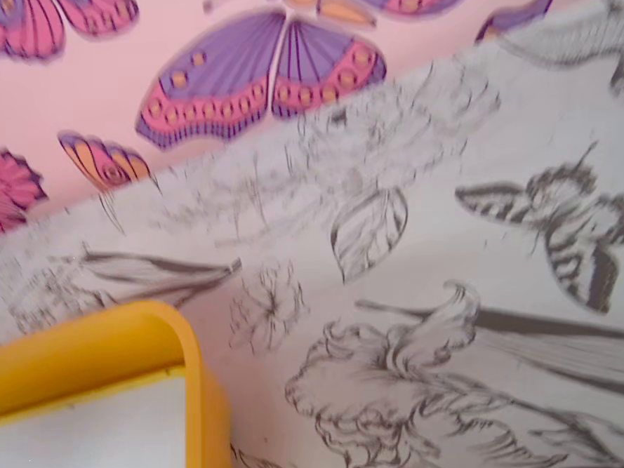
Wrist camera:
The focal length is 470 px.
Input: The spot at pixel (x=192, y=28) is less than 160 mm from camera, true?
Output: no
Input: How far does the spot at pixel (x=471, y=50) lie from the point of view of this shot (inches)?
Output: Approximately 15.1 in.
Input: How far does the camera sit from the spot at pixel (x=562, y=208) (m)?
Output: Roughly 0.285 m.
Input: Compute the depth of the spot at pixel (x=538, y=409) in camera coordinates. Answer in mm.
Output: It's 230 mm away.
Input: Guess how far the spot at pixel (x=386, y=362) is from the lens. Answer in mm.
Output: The depth is 263 mm.
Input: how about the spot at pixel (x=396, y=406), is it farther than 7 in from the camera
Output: yes
